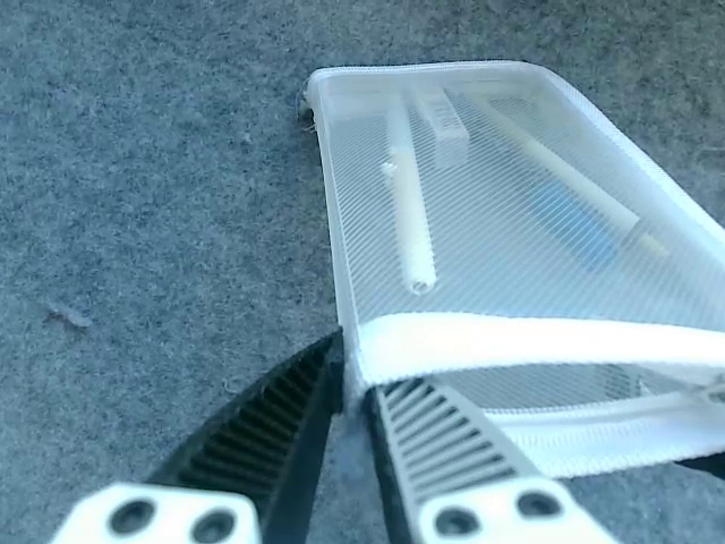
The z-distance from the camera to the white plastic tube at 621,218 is 0.207 m.
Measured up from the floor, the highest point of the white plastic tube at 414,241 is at 0.086 m.
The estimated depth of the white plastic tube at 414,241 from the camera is 0.195 m.
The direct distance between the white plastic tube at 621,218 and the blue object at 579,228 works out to 0.016 m.
